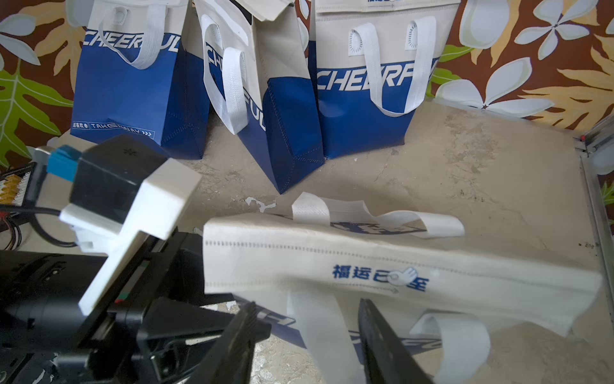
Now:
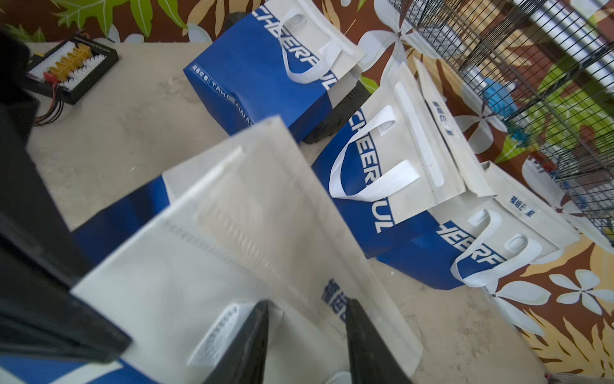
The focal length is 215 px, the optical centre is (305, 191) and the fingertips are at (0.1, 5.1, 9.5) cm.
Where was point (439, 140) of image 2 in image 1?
[231, 6]
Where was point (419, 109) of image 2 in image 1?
out of view
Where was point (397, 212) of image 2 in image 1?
[255, 98]
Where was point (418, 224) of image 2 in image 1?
[301, 95]
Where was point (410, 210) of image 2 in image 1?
[256, 86]
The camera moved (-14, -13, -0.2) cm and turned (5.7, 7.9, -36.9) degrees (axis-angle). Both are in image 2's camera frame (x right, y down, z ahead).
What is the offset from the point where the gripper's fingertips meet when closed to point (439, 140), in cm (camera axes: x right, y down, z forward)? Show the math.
Match in image 1: (231, 6)
Lens distortion: small
With the camera's turn undone = (231, 6) rotated by (-5.7, -7.9, 36.9) degrees = (321, 21)
Disparity in y = 21 - 140 = -119 px
Pixels from centre = 21 - 191 = -170 px
Depth = (focal length * move down - pixels from centre * move ahead) / disparity = (215 * (-13) - (-170) * (-0.2)) / (-119) = (-2795 - 34) / (-119) = -2829 / (-119) = 23.8 cm
Right of the camera ≈ 14.8 cm
Down from the camera ≈ -5.2 cm
Offset = (right, down, depth) - fingertips = (14.8, -5.2, 23.8) - (0.1, 5.1, 9.5) = (14.7, -10.3, 14.3) cm
Between the fingers? no
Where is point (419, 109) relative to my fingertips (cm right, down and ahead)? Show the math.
Match in image 1: out of view, so can't triangulate
Depth by eye ≈ 26.7 cm
Right of the camera ≈ 14.2 cm
Down from the camera ≈ -9.4 cm
Offset = (right, down, depth) - fingertips = (14.2, -9.4, 26.7) - (0.1, 5.1, 9.5) = (14.1, -14.5, 17.2) cm
Between the fingers? no
